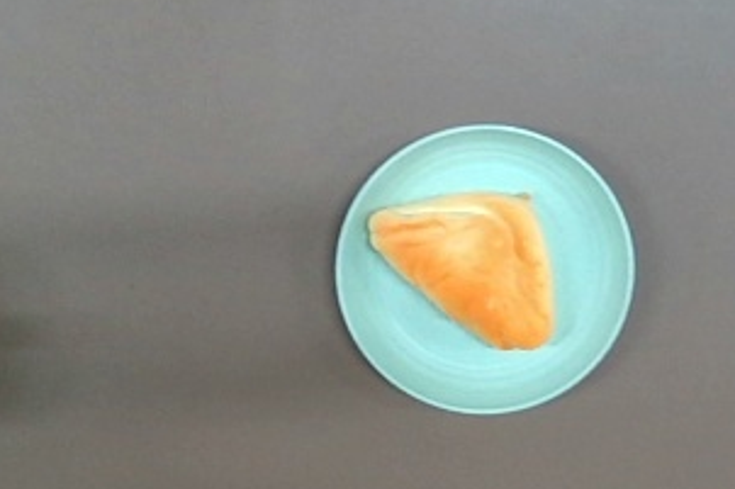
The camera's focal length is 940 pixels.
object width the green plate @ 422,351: 20.1 cm
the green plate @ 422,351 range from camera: 65.5 cm
